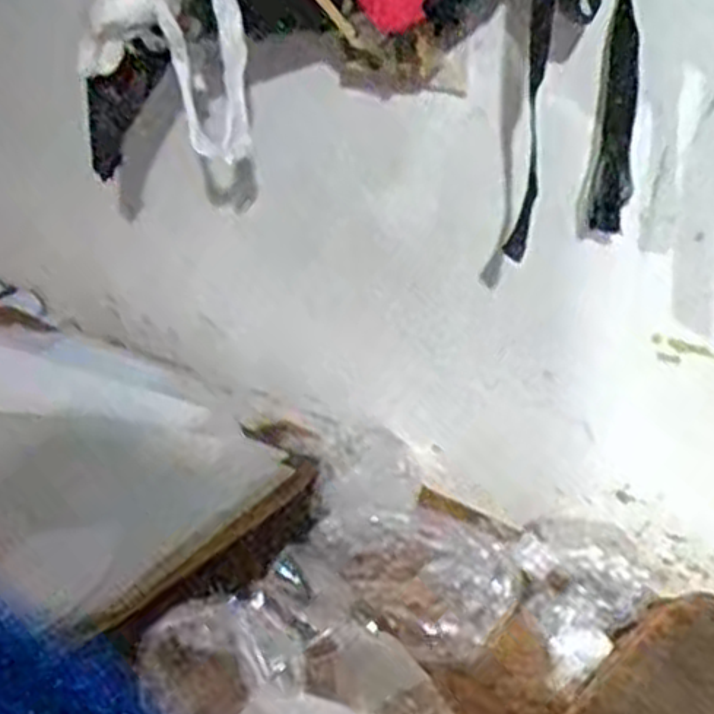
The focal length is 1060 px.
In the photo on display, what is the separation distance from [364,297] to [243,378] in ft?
0.668

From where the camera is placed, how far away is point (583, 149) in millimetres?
875

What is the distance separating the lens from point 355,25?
891 millimetres

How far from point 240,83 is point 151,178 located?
0.322 meters

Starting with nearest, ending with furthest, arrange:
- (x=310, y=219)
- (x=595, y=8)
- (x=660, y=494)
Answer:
(x=595, y=8), (x=660, y=494), (x=310, y=219)

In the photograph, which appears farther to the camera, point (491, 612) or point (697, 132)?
point (491, 612)

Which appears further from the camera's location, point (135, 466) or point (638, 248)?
point (135, 466)

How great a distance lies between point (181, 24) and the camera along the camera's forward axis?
0.881 metres

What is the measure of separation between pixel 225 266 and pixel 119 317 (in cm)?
16.7

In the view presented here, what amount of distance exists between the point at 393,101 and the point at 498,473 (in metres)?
0.398

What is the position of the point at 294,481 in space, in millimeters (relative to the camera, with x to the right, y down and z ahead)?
(-63, 125, 1068)

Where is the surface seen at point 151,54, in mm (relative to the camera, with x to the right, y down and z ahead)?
(-181, -265, 916)

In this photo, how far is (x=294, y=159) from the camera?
3.518ft

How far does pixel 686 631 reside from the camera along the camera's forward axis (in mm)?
920

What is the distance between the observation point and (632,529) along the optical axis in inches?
40.30

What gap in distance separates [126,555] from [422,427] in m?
0.357

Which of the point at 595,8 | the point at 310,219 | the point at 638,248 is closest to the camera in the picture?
the point at 595,8

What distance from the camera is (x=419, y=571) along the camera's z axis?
977mm

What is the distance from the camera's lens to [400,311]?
113.5 cm

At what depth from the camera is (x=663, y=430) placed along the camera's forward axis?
96.8 centimetres

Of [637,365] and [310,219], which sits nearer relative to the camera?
[637,365]

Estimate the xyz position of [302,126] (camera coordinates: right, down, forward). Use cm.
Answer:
(-5.3, -22.6, 102.8)

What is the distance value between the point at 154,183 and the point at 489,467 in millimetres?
508
